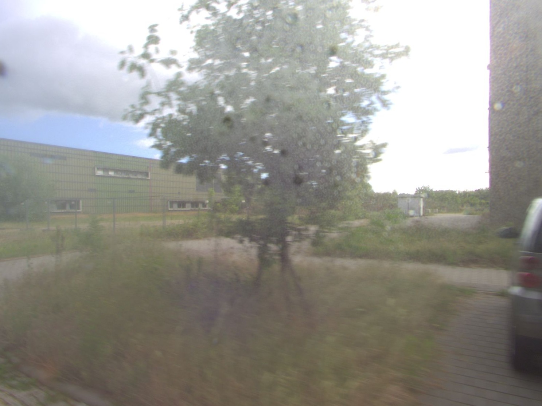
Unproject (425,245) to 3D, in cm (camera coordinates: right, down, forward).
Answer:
(374, 100, 863)

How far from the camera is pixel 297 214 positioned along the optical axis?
3447 millimetres

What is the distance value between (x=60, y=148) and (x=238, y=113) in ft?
191

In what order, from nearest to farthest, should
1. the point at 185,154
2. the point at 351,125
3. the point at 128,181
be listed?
the point at 351,125 → the point at 185,154 → the point at 128,181

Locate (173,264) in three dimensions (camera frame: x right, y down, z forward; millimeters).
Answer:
(-1806, 1106, 6589)

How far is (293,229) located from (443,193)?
73.0 meters

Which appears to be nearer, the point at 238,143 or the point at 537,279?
the point at 537,279

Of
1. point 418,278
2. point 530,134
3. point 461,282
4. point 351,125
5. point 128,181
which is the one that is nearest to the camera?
point 351,125

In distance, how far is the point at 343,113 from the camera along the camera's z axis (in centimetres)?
361

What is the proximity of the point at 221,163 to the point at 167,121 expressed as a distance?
83cm

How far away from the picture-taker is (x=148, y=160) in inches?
2606

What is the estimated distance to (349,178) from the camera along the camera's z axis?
4230mm

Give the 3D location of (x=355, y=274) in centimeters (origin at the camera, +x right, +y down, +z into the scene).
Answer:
(150, 121, 632)

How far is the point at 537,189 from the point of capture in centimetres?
1345

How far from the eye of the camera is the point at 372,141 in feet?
11.7

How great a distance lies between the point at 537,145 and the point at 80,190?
187 feet

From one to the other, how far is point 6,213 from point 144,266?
37.8 m

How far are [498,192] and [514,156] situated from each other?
4.69ft

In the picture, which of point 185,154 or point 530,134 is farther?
point 530,134

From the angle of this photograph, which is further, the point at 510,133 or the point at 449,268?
the point at 510,133

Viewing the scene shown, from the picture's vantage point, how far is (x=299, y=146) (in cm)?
384

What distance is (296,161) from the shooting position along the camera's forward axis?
4.19 meters

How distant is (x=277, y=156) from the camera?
16.4ft
